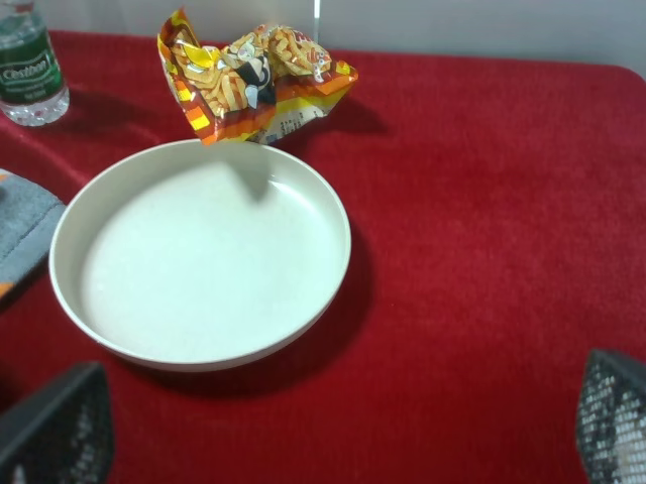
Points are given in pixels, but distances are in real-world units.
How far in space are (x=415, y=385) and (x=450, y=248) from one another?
0.12 metres

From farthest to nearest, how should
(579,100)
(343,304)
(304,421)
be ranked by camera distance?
(579,100)
(343,304)
(304,421)

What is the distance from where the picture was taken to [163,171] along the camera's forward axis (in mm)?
501

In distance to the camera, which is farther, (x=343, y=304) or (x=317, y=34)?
(x=317, y=34)

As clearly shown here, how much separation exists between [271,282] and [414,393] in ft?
0.42

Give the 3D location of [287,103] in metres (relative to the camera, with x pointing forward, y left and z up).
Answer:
(0.548, 0.031, 0.128)

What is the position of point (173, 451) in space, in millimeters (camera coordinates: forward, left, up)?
(369, 89, -124)

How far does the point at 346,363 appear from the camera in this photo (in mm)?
409

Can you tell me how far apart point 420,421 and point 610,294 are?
180 mm

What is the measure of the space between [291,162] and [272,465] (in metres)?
0.23

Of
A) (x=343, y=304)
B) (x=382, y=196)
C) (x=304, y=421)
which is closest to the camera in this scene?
(x=304, y=421)

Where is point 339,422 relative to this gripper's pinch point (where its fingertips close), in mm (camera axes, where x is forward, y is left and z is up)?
(262, -7, -80)

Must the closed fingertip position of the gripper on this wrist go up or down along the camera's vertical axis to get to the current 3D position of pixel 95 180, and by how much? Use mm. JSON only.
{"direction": "up", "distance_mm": 80}

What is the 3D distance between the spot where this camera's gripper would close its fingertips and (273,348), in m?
0.27

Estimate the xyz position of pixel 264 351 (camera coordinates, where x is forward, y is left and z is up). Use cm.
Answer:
(38.3, 3.6, -6.7)

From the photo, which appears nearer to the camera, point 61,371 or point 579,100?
point 61,371

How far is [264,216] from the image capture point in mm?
488

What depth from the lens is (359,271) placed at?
46.0 cm

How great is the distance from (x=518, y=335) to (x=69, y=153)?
39.8 centimetres

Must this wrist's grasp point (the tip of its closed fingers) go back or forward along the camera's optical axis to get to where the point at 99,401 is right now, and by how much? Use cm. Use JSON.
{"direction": "back", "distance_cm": 1.9}

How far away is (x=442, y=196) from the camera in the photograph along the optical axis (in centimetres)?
51.4

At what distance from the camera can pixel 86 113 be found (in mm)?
570

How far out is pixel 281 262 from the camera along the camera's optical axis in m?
0.46

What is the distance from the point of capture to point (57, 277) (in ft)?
1.34

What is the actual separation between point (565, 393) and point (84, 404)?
0.37 meters

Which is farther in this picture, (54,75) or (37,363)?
(54,75)

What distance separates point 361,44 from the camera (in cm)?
66.8
